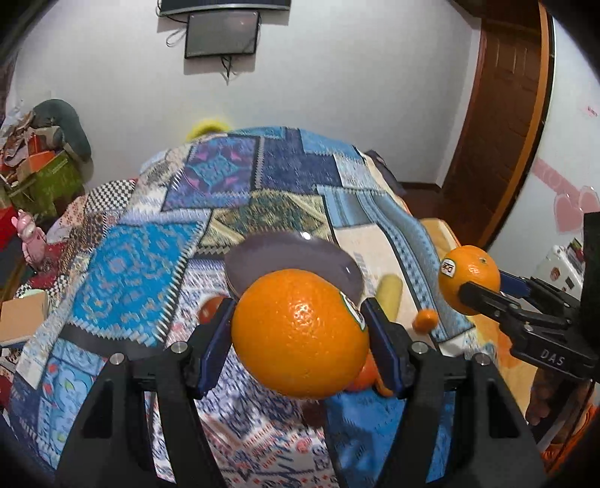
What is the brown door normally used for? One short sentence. It is used to close off or give access to a room.
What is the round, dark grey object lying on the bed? A plate or shallow bowl
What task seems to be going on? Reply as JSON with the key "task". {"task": "picking up and moving fruit with grippers"}
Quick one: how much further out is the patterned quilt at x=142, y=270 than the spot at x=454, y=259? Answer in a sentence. The extra depth of the patterned quilt at x=142, y=270 over the spot at x=454, y=259 is 12.7cm.
